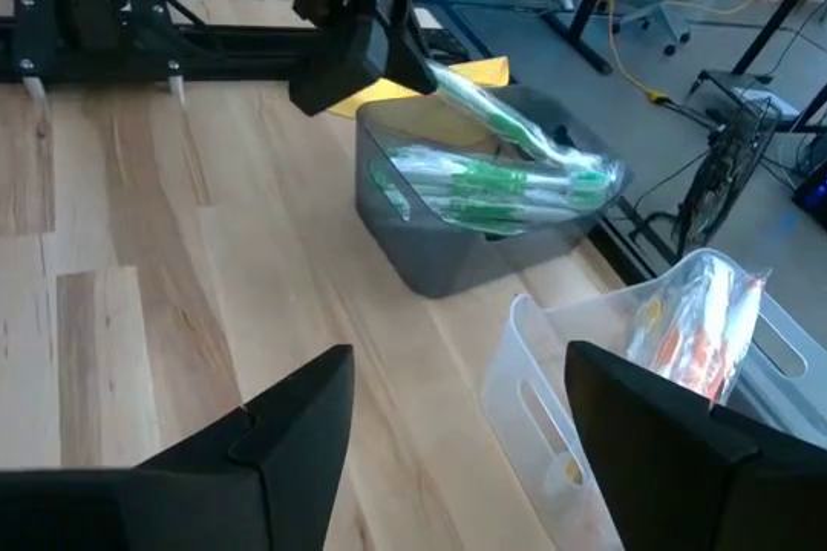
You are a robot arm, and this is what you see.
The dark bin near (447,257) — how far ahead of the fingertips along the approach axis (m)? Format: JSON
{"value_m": 0.21}
